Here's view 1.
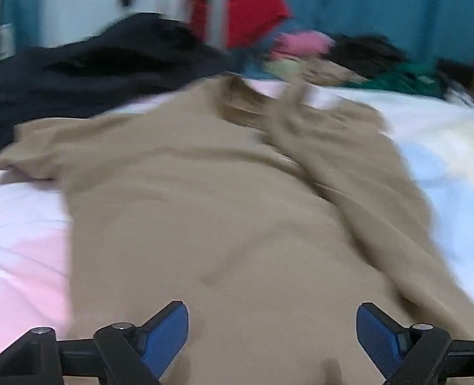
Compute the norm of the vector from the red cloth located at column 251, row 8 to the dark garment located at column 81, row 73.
88.5 cm
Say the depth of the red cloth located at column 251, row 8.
The red cloth located at column 251, row 8 sits about 121.2 cm away.
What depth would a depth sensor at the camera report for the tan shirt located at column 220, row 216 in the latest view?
Depth: 31.2 cm.
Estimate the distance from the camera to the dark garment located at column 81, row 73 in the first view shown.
About 51.9 cm from the camera.
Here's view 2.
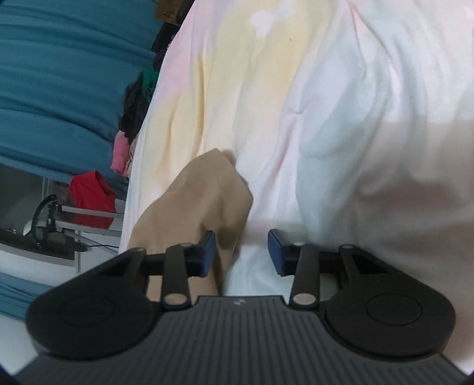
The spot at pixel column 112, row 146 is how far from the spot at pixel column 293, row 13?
Approximately 130.5 cm.
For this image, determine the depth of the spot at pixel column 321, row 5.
Around 14.1 cm.
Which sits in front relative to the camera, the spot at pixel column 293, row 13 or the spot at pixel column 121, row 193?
The spot at pixel column 293, row 13.
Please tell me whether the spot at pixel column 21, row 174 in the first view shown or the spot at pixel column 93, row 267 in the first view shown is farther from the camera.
The farther one is the spot at pixel column 21, row 174 in the first view shown.
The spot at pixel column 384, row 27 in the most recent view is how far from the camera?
The spot at pixel column 384, row 27 in the most recent view sits about 9.2 cm away.
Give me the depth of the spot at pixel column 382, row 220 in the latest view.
The camera is 8.8 cm from the spot at pixel column 382, row 220 in the latest view.
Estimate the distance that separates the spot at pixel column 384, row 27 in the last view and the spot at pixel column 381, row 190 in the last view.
roughly 10.8 cm
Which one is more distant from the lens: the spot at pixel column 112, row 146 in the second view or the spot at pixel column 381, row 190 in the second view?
The spot at pixel column 112, row 146 in the second view sits farther back.
